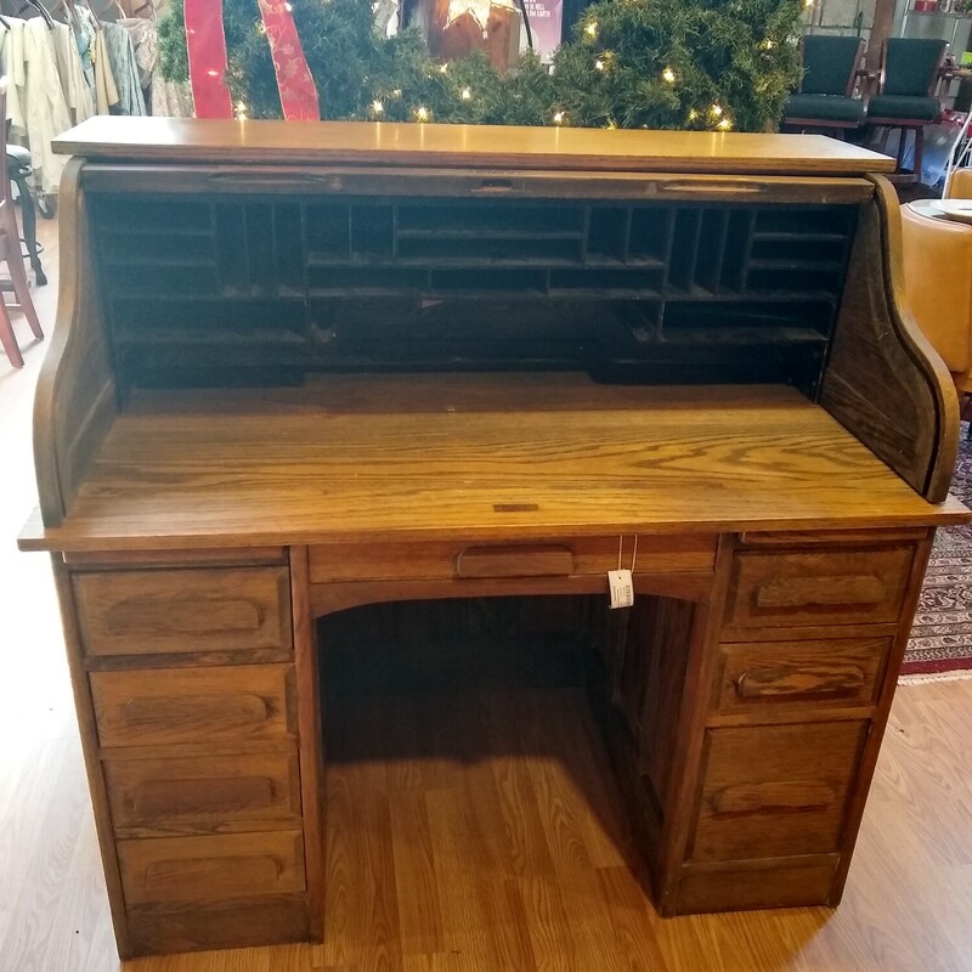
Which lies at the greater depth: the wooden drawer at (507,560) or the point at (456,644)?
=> point at (456,644)
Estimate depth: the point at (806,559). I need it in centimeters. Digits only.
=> 239.7
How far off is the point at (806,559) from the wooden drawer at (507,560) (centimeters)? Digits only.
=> 48.5
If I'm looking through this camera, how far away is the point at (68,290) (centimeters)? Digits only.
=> 228.5
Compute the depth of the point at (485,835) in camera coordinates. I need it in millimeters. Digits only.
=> 2896
